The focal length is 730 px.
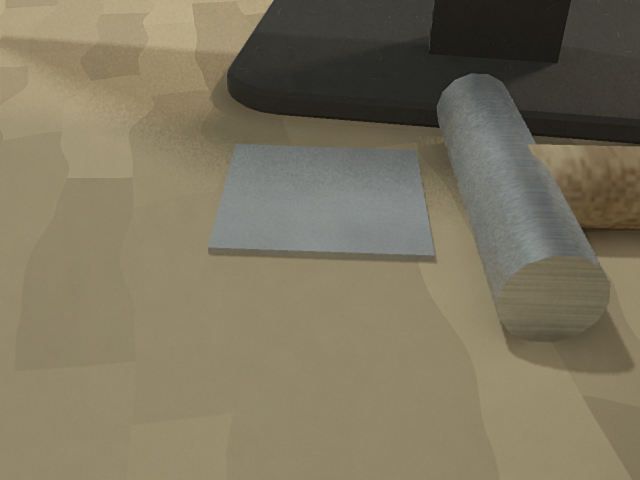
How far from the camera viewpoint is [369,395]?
16.6cm

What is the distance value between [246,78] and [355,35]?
0.233ft

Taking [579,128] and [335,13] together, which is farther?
[335,13]

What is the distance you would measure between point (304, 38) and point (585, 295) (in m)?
0.203

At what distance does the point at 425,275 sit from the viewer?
204mm

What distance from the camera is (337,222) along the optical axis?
0.221 m

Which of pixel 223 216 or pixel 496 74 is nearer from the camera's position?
pixel 223 216

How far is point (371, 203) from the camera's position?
23.0 centimetres

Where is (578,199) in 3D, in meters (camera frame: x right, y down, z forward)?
(0.074, -0.012, 0.209)

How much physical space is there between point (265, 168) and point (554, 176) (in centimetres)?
9.4

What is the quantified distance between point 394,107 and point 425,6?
12.5 centimetres

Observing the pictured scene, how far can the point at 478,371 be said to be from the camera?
0.173 metres

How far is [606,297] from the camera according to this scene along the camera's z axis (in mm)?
174

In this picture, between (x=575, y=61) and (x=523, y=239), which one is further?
(x=575, y=61)

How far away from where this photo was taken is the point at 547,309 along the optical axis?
6.93 inches

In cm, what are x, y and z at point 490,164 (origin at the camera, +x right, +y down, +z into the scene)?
(4.8, -2.1, 20.7)

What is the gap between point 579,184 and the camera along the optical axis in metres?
0.208

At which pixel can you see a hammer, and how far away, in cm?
(533,211), 18.2 cm
